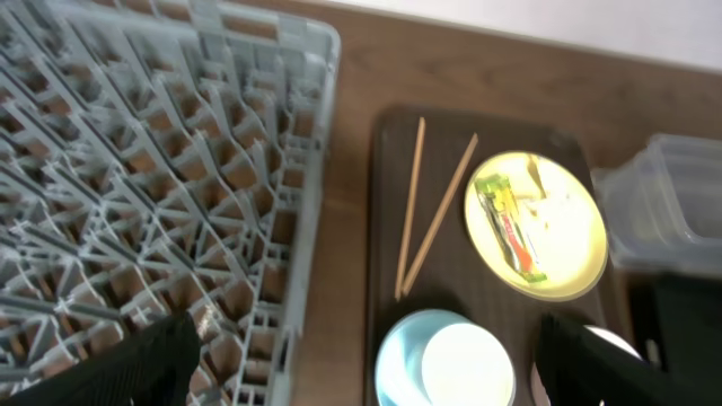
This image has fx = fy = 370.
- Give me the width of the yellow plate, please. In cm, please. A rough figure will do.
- 19 cm.
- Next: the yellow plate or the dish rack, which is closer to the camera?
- The dish rack.
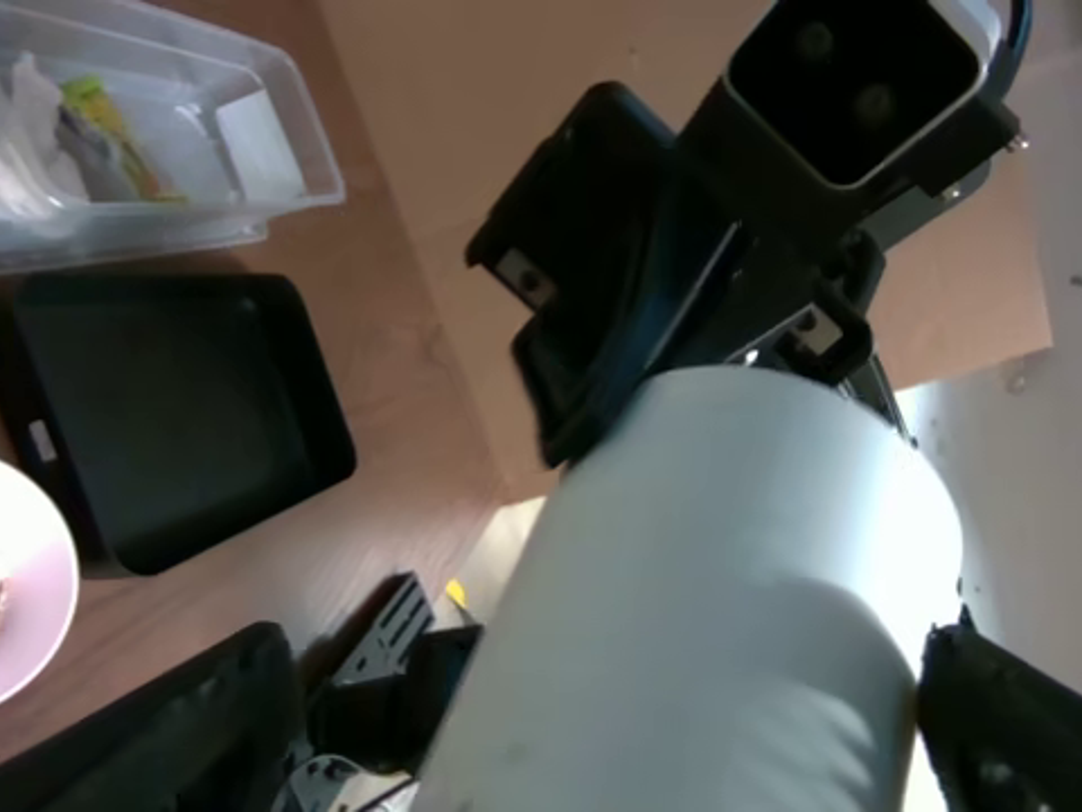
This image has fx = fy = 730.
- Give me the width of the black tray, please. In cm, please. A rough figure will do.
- 20 cm.
